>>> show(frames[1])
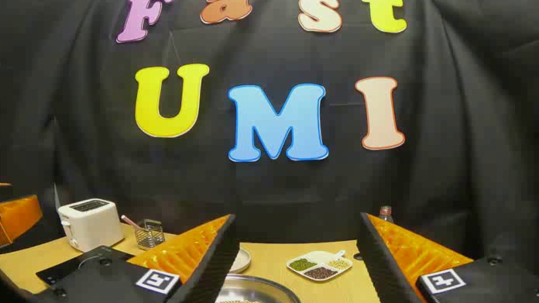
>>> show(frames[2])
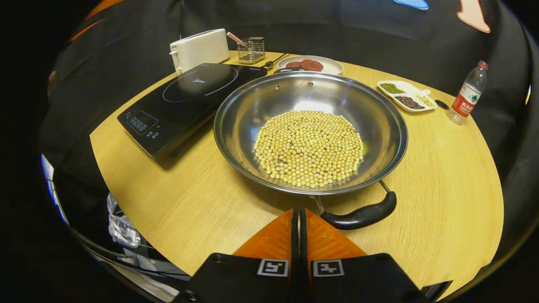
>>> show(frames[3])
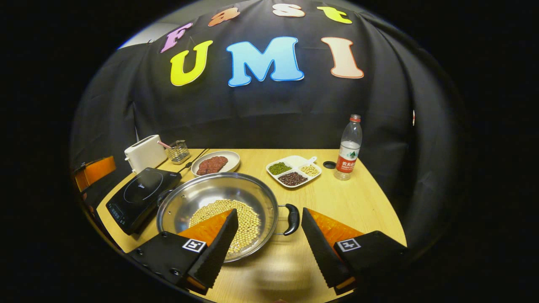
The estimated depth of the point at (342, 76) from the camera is 45.3 cm.
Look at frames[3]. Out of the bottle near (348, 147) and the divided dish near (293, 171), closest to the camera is the bottle.
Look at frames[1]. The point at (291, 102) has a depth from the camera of 88.6 cm.
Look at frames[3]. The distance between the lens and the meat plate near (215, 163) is 51.3 cm.
